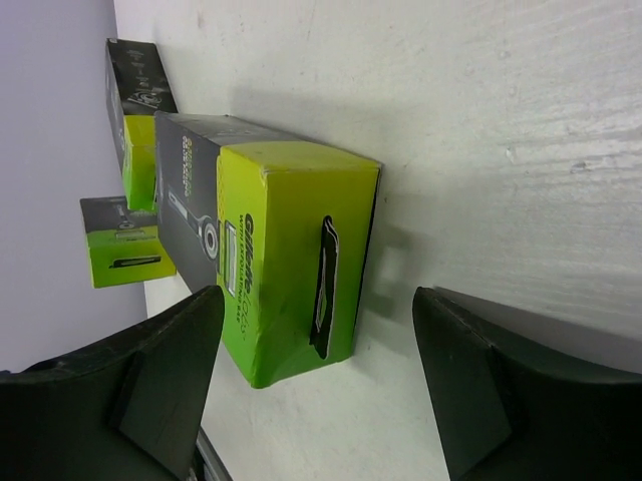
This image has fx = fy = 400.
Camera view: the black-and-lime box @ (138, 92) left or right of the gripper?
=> That's left.
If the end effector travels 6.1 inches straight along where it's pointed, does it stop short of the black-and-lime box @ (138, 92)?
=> yes
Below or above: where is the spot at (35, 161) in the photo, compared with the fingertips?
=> In the photo, the spot at (35, 161) is above the fingertips.
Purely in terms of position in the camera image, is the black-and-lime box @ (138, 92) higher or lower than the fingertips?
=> In the camera image, the black-and-lime box @ (138, 92) appears higher than the fingertips.
